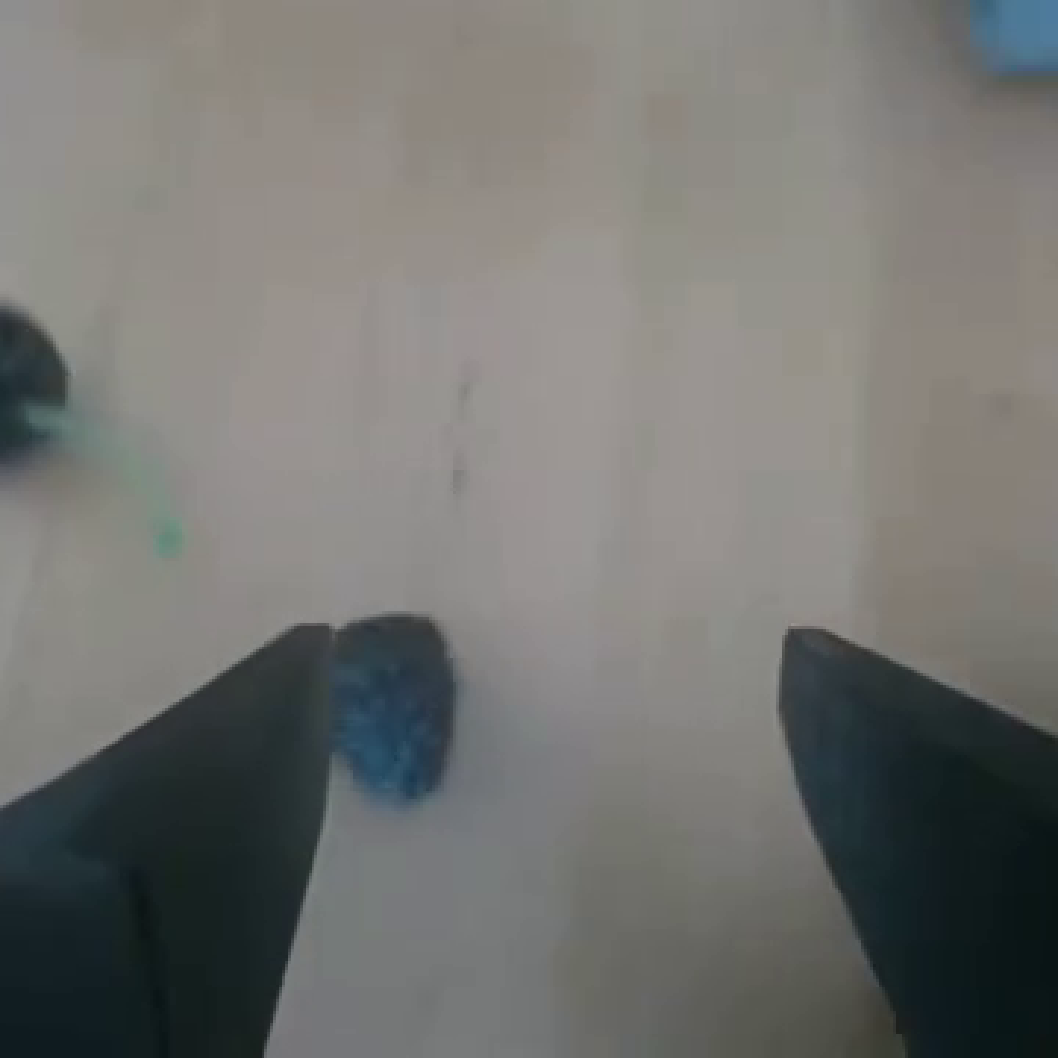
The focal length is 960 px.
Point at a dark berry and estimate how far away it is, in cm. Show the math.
Pixel: (392, 706)
Edge pixels: (392, 615), (392, 803)
Size in the image = 803 - 615 = 188 px
True size: about 2.9 cm
Distance from the camera = focal length * true size / size in the image = 960 * 2.9 / 188 = 14.8 cm
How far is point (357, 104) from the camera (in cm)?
18.0
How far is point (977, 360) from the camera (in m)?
0.180
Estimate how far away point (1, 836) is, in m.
0.060
